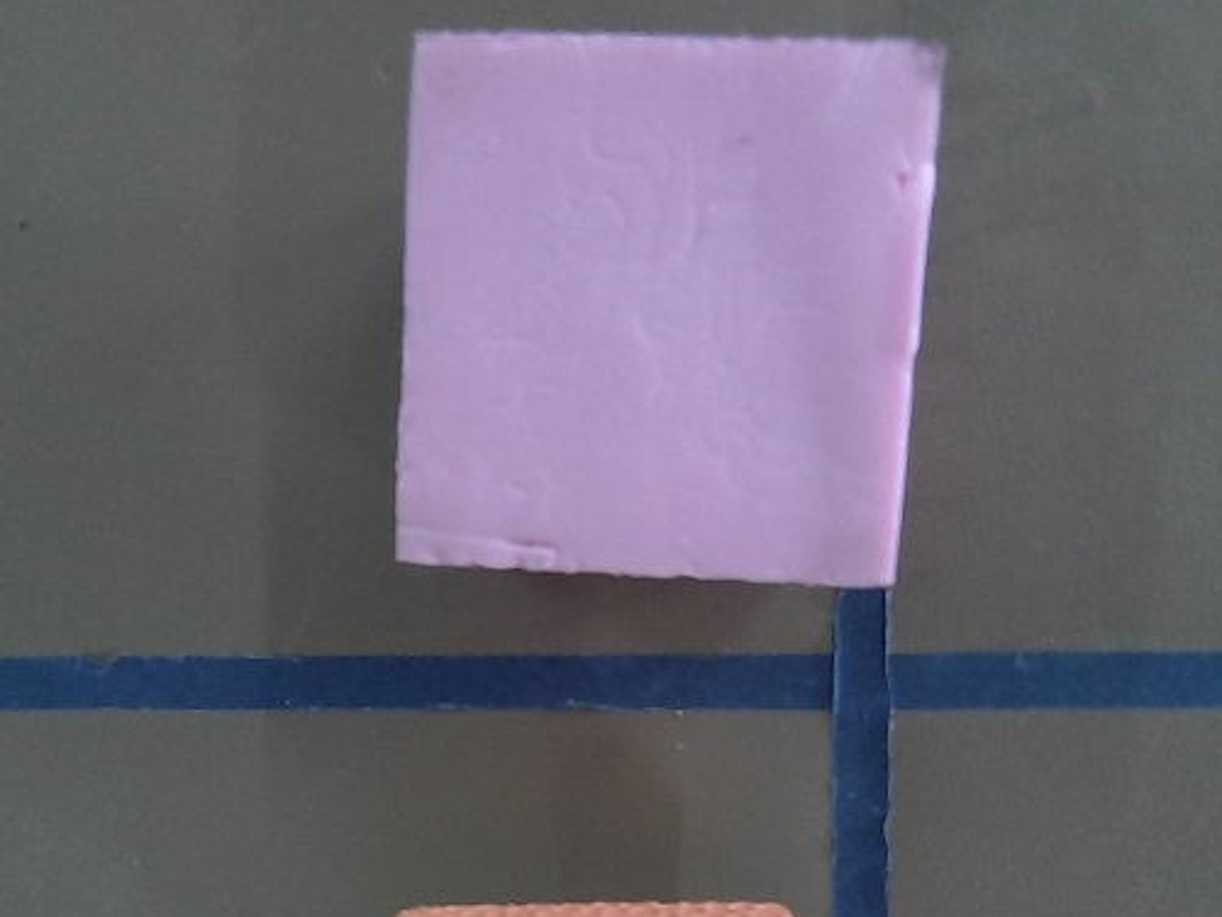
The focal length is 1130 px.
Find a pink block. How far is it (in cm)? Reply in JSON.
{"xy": [669, 230], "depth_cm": 13.1}
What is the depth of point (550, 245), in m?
0.13
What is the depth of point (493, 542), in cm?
13.7
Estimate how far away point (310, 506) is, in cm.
19.6
